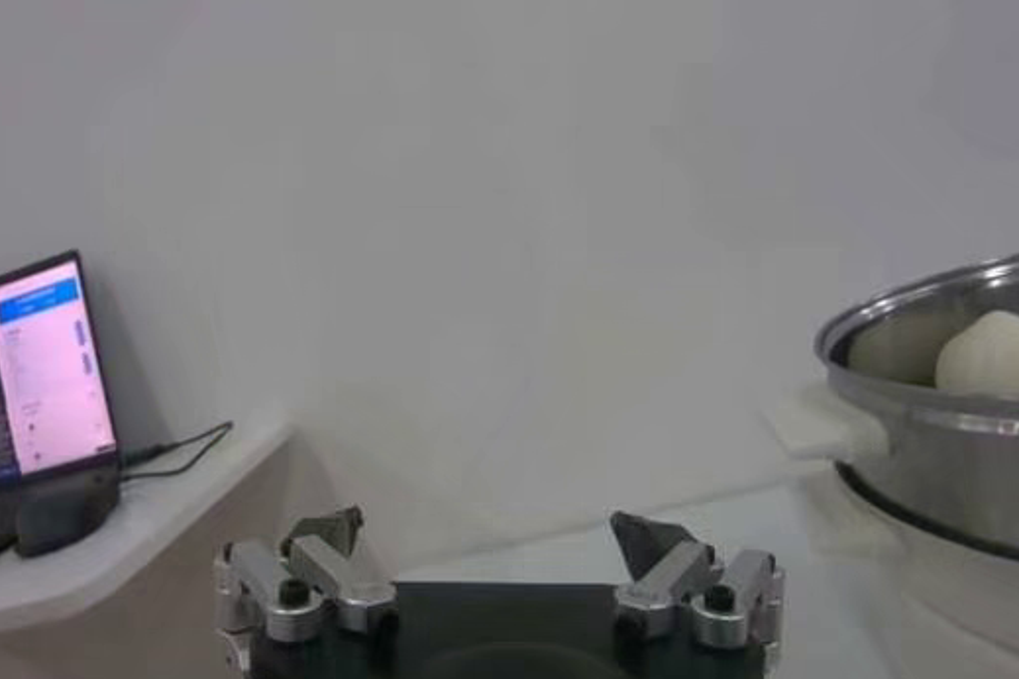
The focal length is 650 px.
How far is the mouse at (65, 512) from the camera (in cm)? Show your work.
Physical size ≈ 8.1 cm
Edges: (17, 527), (119, 497)
Size in the image = √((119 - 17)² + (527 - 497)²) = 106 px
Depth = focal length × physical size / size in the image = 650 × 8.1 / 106 = 49.7 cm
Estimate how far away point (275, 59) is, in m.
0.653
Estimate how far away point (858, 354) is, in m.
0.410
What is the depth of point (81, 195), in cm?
71.7
